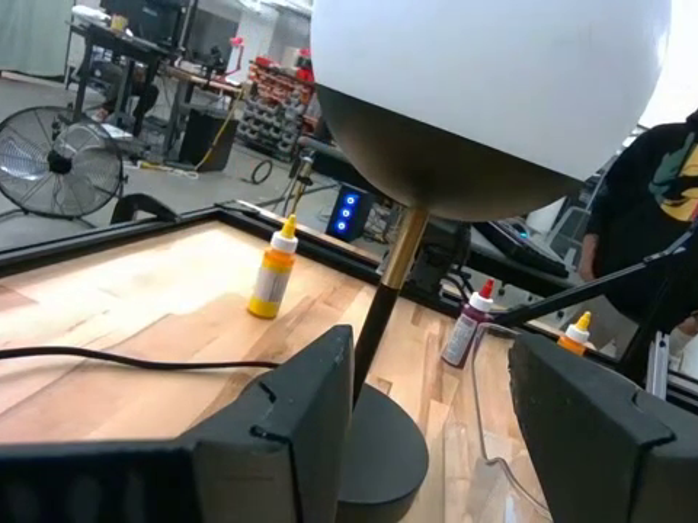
depth of the surface at (221, 474) = 0.04 m.
sensor-to-surface at (268, 45) distance = 4.64 m.
the surface at (268, 45) ↔ the surface at (579, 148) distance = 4.92 m.
